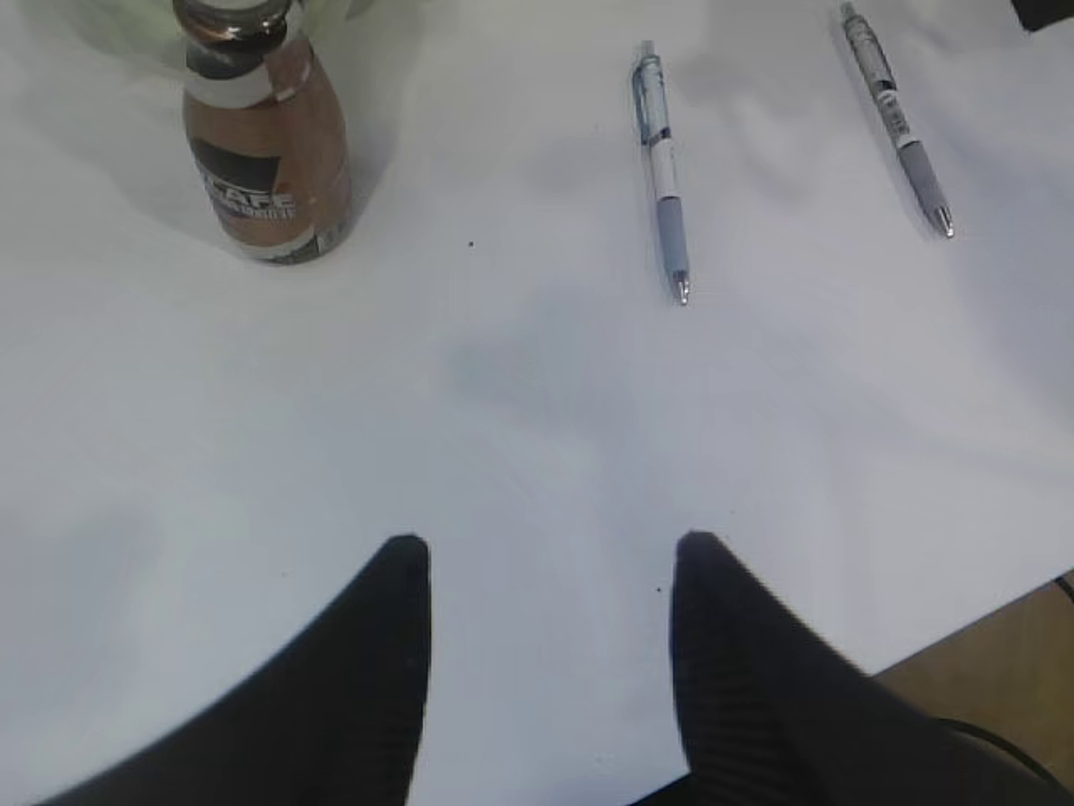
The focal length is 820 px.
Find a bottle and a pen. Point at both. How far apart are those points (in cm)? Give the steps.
Bottle: at (265, 133), depth ≈ 28.4 cm
Pen: at (650, 101), depth ≈ 42.3 cm
Difference in the image plane ≈ 16.1 cm
Depth difference = 42.3 − 28.4 = 13.9 cm
Distance = √(difference in the image plane² + depth difference²) = √(16.1² + 13.9²) = 21.3 cm
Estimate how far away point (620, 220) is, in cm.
40.8
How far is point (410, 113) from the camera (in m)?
0.41
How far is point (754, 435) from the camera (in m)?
0.39
